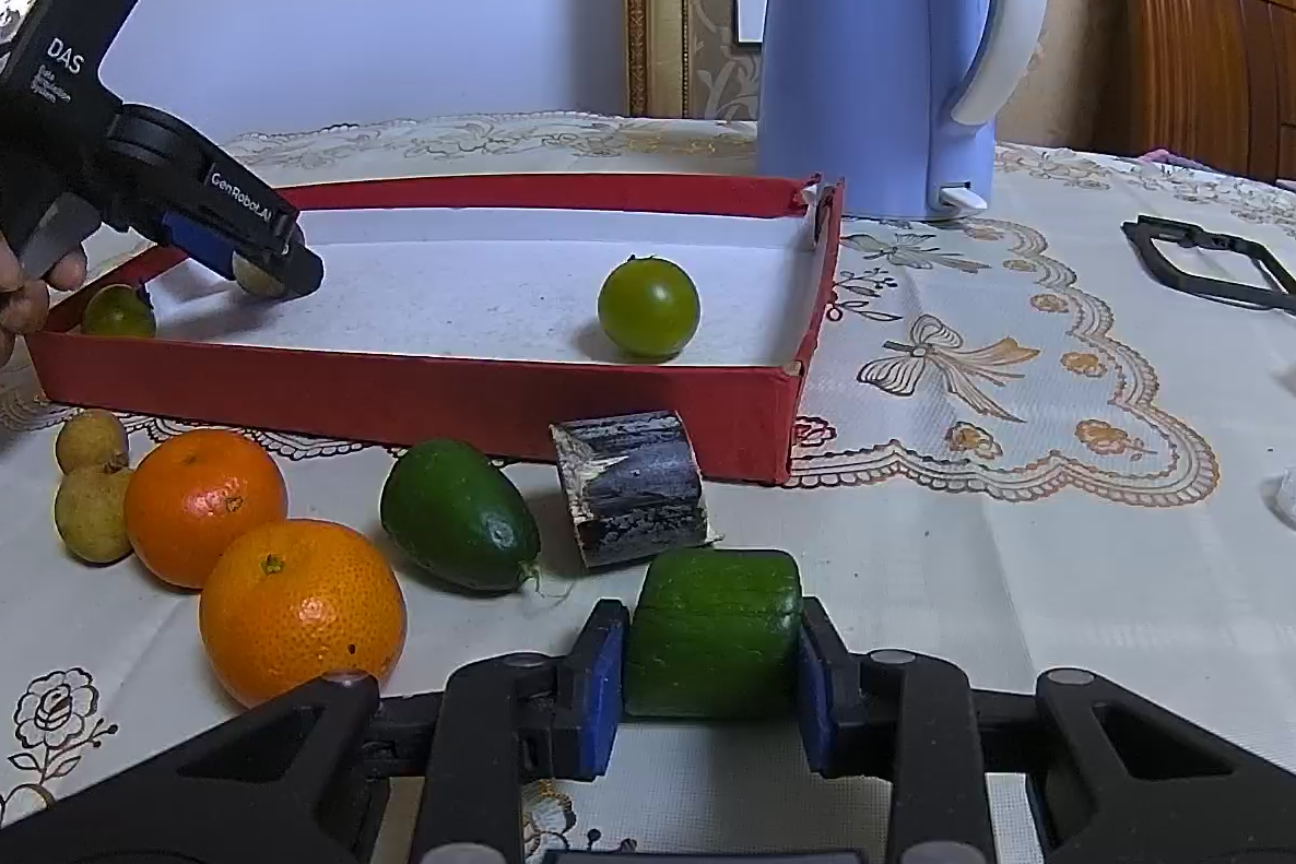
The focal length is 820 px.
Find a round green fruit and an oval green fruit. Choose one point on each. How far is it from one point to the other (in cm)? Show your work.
Round green fruit: pixel (646, 309), depth ≈ 27.0 cm
Oval green fruit: pixel (460, 515), depth ≈ 17.7 cm
Offset in the image plane ≈ 6.9 cm
Depth offset = 27.0 − 17.7 = 9.3 cm
Distance = √(offset in the image plane² + depth offset²) = √(6.9² + 9.3²) = 11.6 cm
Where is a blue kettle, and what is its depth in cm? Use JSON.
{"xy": [887, 18], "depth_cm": 38.9}
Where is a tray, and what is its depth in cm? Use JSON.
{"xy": [410, 390], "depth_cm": 22.4}
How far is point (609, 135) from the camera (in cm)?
63.2
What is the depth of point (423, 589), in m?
0.185
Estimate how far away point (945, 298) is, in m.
0.337
